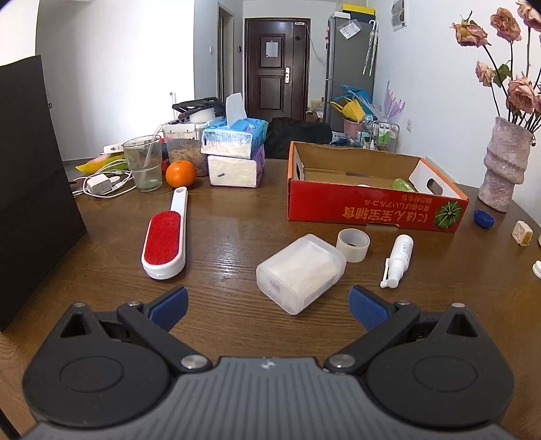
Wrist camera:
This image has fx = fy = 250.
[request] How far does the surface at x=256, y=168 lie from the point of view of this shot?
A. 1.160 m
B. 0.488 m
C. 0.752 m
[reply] B
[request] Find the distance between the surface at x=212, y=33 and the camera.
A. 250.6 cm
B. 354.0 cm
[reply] A
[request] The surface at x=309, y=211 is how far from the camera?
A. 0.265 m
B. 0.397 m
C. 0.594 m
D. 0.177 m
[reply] B
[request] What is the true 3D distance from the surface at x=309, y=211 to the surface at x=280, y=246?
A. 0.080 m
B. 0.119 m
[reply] A
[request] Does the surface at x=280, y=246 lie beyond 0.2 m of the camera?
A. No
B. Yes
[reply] B
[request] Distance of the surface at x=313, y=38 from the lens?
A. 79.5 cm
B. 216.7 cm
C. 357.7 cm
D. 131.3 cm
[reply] C
